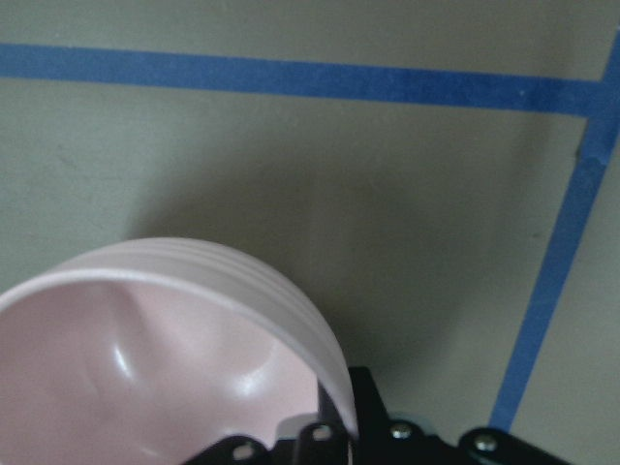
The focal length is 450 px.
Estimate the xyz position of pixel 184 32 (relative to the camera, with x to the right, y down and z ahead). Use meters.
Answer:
(-0.036, -0.058, 0.129)

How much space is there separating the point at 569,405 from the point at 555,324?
0.143 ft

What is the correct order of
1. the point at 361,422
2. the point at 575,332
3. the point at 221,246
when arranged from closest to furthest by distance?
1. the point at 361,422
2. the point at 221,246
3. the point at 575,332

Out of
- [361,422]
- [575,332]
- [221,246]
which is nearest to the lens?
[361,422]

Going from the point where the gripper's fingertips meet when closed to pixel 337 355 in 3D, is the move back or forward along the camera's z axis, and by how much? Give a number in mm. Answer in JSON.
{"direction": "back", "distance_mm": 28}

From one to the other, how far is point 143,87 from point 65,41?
0.083ft

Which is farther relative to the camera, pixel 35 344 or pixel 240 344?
pixel 240 344

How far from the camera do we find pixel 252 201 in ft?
0.50

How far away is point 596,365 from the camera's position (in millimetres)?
172

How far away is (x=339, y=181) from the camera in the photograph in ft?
0.48

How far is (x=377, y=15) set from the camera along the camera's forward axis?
123mm

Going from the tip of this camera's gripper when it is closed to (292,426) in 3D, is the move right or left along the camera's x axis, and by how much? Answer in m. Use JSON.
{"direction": "left", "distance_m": 0.018}

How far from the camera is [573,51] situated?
4.88 inches

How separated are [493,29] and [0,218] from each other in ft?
0.57

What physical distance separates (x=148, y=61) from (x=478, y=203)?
0.11 meters

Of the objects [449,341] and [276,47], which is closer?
[276,47]

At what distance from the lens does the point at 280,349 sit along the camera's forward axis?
6.69 inches

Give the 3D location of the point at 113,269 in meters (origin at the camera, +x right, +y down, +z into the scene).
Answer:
(-0.046, 0.008, 0.105)

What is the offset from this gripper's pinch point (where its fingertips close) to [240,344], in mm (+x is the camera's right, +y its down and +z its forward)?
(-39, -15, 13)

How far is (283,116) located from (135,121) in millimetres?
47

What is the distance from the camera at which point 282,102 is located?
0.445 feet

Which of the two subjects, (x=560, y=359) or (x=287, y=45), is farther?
(x=560, y=359)

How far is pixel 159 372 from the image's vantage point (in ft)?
0.58

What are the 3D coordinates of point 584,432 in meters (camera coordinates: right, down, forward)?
(0.116, 0.084, 0.189)

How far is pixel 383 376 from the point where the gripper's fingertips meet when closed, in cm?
2.7

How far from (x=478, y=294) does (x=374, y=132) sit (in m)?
0.07

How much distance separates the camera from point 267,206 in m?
0.15
